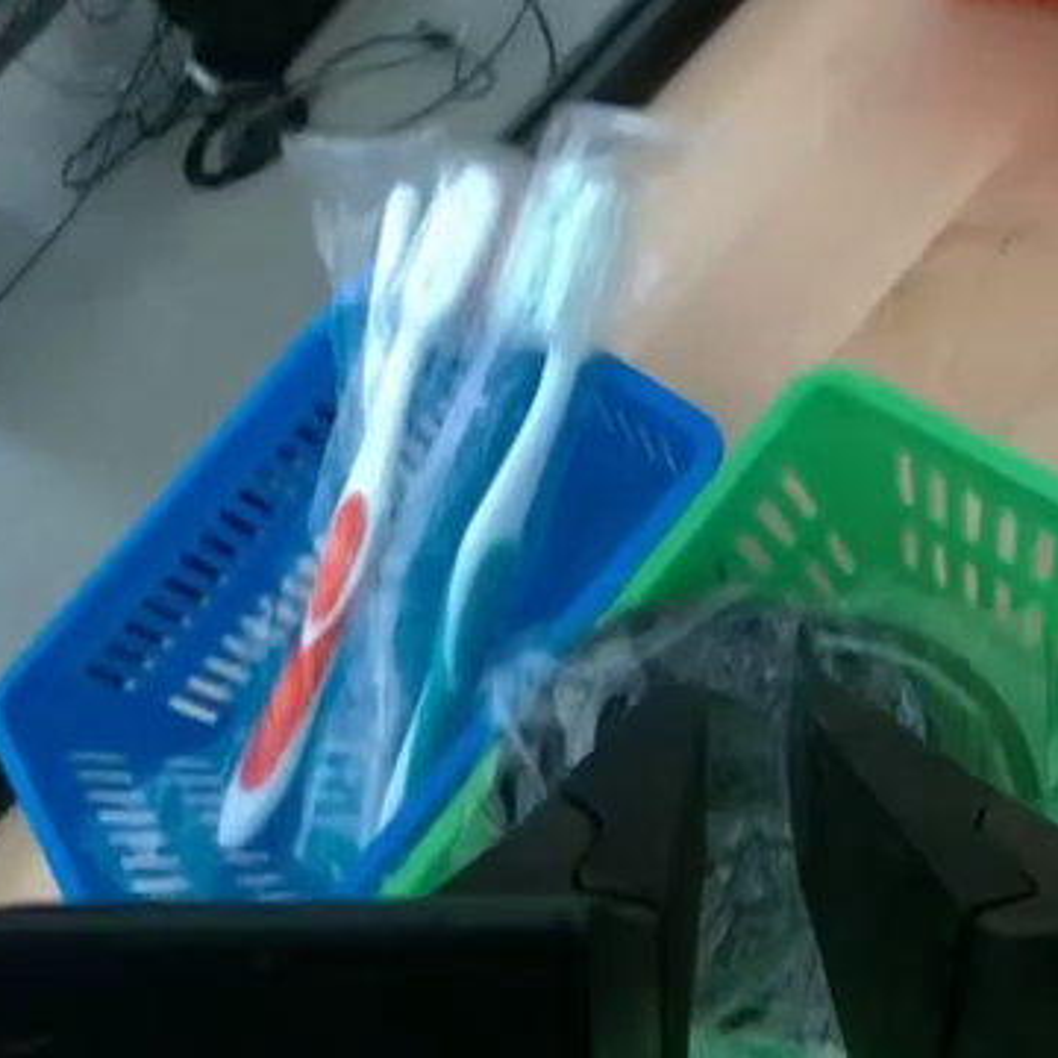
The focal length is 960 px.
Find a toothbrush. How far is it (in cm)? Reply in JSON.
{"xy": [448, 254], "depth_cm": 19.3}
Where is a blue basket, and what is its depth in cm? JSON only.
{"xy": [116, 700], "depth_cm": 23.4}
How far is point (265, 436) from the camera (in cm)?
23.0
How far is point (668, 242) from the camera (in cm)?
27.5
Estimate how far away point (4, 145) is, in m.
2.469
